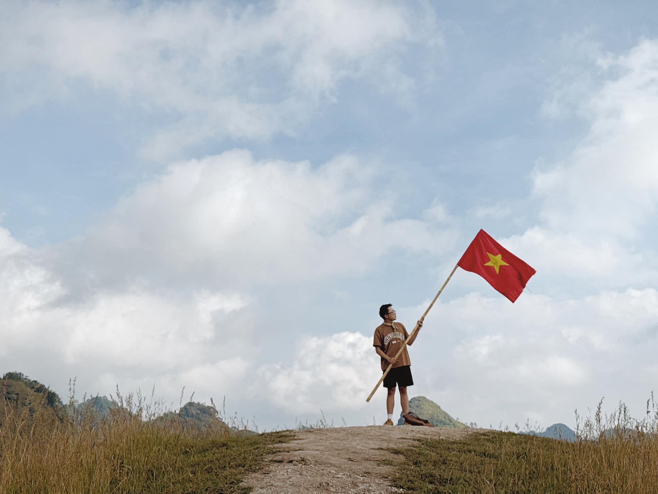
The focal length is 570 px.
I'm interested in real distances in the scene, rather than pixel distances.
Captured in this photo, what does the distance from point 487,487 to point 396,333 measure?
4729mm

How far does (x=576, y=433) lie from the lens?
9484mm

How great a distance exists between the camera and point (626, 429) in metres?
9.54

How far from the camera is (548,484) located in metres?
7.46

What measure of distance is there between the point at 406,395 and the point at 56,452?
20.6ft

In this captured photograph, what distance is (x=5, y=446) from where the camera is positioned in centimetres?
768

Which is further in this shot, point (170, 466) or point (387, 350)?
point (387, 350)

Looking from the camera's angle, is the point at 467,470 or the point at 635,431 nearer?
the point at 467,470

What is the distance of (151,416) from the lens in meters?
9.40

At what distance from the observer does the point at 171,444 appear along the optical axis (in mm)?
8875

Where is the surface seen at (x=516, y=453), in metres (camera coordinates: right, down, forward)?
(2.88, 3.17, 8.82)

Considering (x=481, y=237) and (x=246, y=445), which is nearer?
(x=246, y=445)

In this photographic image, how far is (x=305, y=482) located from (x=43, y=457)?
3564 mm

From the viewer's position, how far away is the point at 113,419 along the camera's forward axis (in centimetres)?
903

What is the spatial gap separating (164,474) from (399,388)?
16.4ft

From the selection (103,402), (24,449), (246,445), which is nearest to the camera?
(24,449)

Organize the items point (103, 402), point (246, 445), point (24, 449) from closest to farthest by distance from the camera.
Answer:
point (24, 449) → point (246, 445) → point (103, 402)

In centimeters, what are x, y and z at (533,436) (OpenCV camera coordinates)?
(366, 340, 1027)

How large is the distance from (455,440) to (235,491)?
165 inches

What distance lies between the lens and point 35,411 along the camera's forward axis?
8.73m

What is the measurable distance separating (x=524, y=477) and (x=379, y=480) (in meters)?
2.04

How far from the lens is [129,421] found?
356 inches

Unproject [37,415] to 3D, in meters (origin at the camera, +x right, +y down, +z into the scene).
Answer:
(-4.29, 2.48, 8.46)
